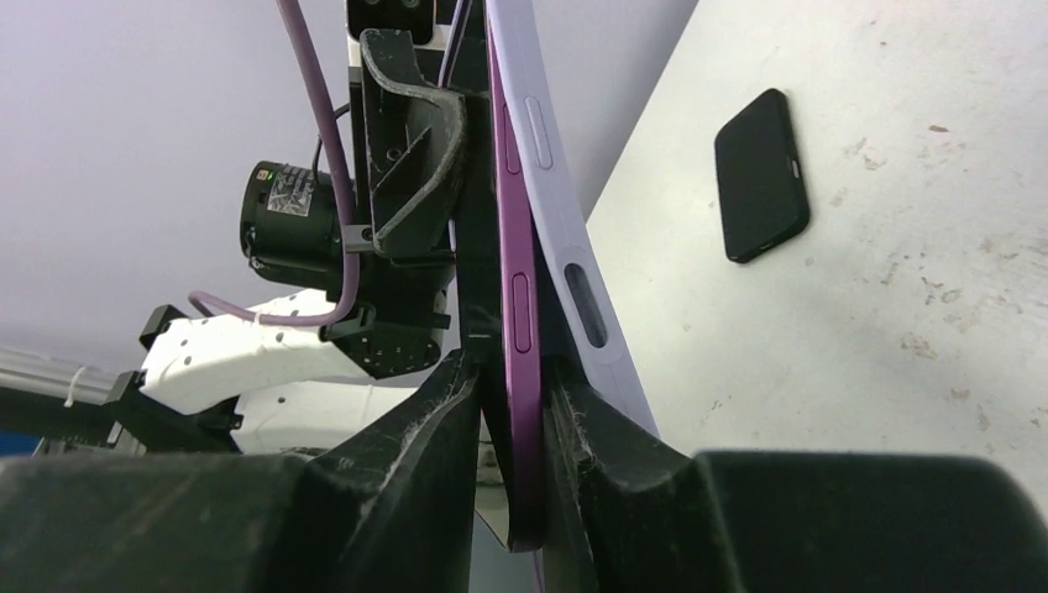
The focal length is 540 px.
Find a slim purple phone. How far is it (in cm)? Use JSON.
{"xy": [517, 310], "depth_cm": 11.8}
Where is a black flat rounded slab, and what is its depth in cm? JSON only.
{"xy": [761, 177], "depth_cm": 44.2}
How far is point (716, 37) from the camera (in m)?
0.589
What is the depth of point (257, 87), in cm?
62.0
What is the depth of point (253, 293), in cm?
71.8
